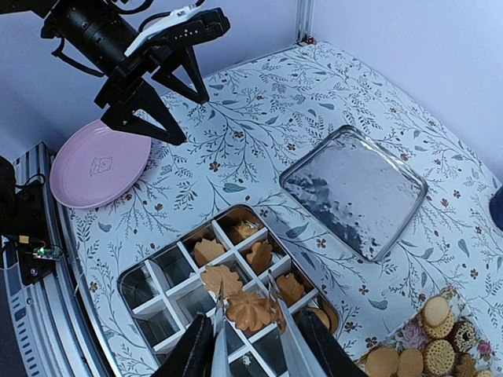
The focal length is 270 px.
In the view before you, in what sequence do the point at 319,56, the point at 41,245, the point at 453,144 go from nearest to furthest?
1. the point at 41,245
2. the point at 453,144
3. the point at 319,56

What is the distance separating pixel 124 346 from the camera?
0.857 ft

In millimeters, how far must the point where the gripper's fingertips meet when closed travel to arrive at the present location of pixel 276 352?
211

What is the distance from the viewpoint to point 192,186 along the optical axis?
15.32 inches

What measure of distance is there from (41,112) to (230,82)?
41.0 centimetres

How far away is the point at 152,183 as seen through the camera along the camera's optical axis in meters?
0.393

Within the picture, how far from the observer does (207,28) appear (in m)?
0.195

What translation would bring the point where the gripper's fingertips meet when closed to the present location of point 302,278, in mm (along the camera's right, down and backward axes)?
(53, 47, -184)

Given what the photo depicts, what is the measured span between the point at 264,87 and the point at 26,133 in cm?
52.4

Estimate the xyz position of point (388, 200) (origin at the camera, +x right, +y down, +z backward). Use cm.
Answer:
(20.2, 1.9, -36.4)

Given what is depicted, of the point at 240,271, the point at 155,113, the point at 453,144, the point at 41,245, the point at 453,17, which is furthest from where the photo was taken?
the point at 453,144

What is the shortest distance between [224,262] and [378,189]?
9.94 inches

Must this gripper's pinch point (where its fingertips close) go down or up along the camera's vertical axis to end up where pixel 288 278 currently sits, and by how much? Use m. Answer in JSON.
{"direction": "down", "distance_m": 0.051}

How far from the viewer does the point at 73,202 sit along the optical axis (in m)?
0.366

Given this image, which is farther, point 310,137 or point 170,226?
point 310,137

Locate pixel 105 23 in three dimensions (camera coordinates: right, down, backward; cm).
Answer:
(-14.2, -15.9, -19.9)

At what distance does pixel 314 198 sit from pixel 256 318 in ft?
0.637

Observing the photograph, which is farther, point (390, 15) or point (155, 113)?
point (390, 15)

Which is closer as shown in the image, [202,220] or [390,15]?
[202,220]

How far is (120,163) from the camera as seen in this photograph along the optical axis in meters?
0.410

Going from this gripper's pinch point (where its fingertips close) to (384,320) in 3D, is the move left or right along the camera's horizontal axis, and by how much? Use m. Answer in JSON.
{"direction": "right", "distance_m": 0.161}

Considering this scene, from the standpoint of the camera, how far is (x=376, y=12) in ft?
1.531

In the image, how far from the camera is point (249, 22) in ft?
1.879

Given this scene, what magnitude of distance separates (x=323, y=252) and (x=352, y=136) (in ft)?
0.720

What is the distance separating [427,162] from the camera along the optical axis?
0.407 meters

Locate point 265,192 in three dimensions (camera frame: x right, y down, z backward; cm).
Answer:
(1.8, 0.7, -38.1)

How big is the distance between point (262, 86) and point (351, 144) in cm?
21.8
